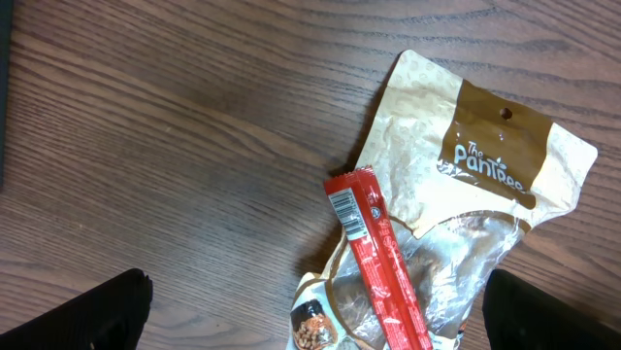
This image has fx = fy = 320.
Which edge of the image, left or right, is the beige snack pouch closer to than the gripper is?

right

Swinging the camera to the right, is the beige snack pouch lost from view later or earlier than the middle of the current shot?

later

